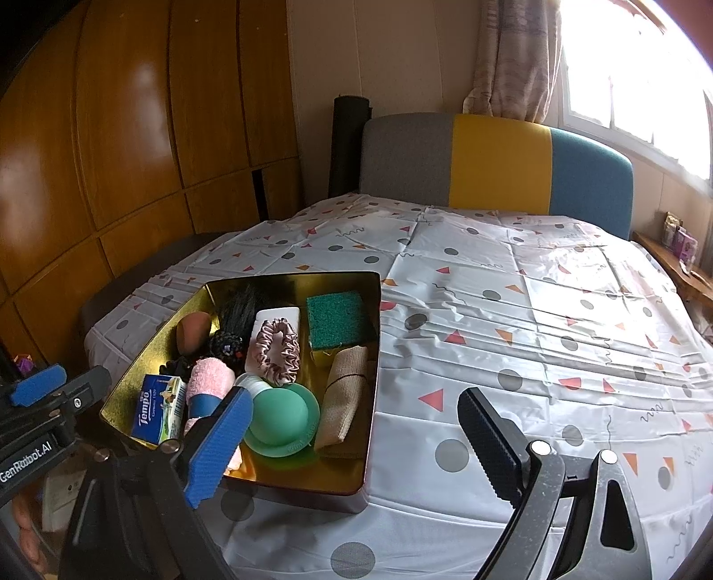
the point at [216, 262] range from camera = 58.4 cm
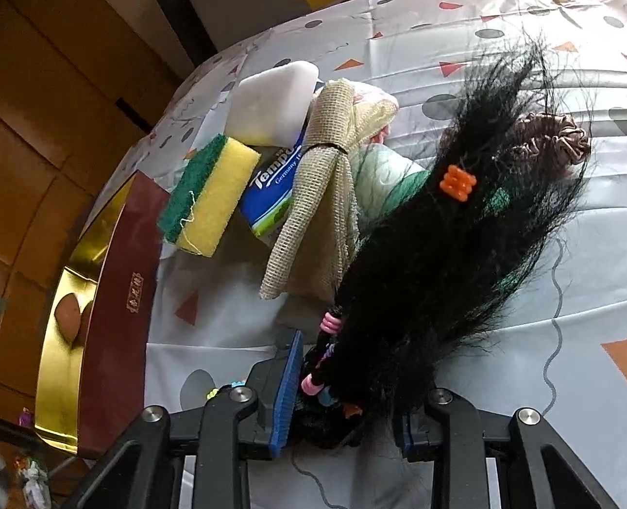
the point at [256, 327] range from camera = 16.0 cm
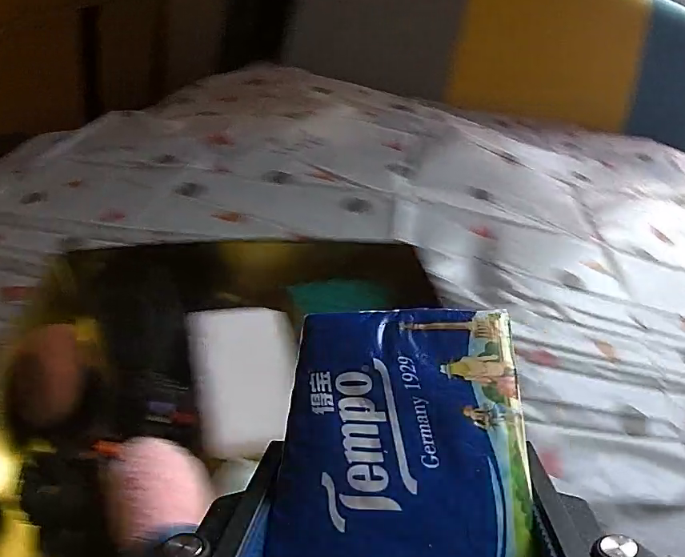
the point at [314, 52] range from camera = 100.4 cm
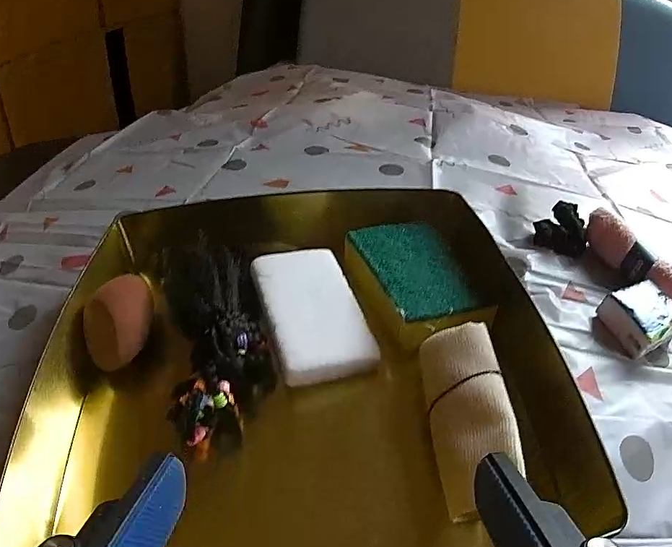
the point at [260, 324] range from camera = 26.3 cm
